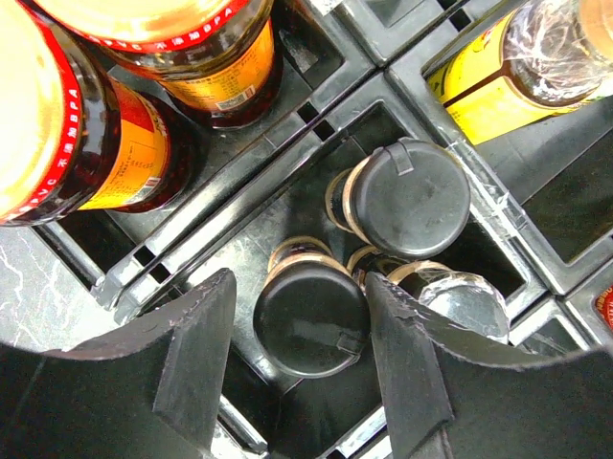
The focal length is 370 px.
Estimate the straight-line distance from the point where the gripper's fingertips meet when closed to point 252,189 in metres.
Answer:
0.04

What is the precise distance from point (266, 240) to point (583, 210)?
168 mm

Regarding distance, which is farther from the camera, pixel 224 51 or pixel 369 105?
pixel 369 105

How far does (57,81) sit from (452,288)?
0.426 feet

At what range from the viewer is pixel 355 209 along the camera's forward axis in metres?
0.13

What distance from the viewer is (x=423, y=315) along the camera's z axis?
9.8cm

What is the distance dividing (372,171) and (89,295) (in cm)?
20.0

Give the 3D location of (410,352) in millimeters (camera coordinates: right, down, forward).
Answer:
(25, 29, 92)

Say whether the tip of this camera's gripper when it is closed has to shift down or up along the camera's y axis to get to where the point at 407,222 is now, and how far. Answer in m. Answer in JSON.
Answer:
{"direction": "up", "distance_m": 0.023}

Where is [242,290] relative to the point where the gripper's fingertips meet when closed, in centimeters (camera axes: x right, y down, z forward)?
(-3.9, 1.6, 8.3)

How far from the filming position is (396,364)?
0.345 ft

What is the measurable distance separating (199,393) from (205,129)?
0.535 ft

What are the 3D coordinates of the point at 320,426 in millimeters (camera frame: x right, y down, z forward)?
(6, 95, 183)

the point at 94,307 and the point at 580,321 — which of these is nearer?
the point at 580,321

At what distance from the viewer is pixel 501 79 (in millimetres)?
124

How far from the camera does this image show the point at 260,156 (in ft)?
0.49

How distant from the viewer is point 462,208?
12.6 centimetres

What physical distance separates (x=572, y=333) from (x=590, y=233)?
44mm

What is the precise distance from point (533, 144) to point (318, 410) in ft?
0.67

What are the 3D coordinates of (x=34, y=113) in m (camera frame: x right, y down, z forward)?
(-0.066, -0.029, 0.090)

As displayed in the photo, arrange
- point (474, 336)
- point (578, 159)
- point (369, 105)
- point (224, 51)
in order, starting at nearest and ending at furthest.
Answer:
1. point (474, 336)
2. point (224, 51)
3. point (369, 105)
4. point (578, 159)

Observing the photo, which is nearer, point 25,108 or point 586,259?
point 25,108

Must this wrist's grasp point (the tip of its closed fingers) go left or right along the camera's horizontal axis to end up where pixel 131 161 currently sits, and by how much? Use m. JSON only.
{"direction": "left", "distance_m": 0.065}

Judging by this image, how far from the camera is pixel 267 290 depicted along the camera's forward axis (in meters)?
0.13

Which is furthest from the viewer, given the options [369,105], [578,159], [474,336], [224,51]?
[578,159]

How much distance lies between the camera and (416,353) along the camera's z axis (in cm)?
8.7

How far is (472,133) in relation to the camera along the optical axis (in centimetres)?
16.2
